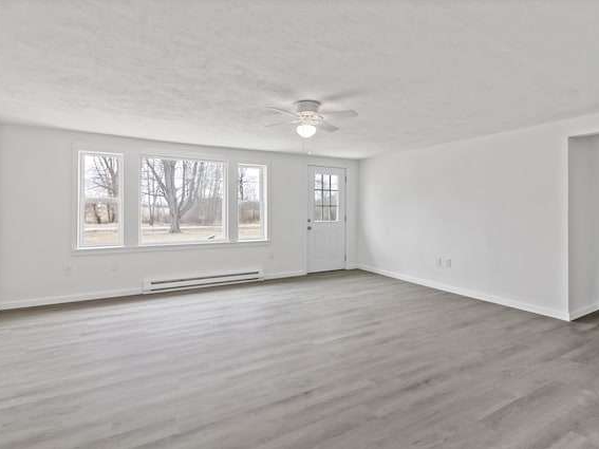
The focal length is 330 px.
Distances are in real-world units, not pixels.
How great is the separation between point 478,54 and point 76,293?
5.44 meters

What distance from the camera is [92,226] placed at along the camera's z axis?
4.92 metres

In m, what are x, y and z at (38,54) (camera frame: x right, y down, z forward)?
(-1.84, -1.20, 2.34)

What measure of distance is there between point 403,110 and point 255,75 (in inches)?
69.0

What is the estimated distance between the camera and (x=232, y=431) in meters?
1.96

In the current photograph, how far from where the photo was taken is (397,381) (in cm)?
252

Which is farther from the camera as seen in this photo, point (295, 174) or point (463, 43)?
point (295, 174)

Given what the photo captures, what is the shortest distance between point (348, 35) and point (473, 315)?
3557 mm

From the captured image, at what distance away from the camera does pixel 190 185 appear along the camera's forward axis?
223 inches

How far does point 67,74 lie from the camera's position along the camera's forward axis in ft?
8.79

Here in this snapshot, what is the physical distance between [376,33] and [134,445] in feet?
9.09

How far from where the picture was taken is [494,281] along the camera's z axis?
465 cm

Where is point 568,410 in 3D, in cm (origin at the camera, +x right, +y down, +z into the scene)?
(174, 120, 216)

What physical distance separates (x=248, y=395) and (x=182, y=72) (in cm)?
248

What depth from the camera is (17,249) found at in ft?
14.3

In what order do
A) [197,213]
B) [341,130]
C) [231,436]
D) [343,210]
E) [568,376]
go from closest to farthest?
[231,436]
[568,376]
[341,130]
[197,213]
[343,210]

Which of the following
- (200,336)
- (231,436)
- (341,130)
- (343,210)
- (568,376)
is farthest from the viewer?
(343,210)

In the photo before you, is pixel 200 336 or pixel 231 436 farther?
pixel 200 336

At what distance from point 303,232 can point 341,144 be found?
1.98m

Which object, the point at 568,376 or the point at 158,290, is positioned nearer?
the point at 568,376

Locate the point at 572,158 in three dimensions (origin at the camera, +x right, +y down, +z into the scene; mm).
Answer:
(3182, -764, 3898)

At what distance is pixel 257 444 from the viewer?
185 cm

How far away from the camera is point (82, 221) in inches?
190
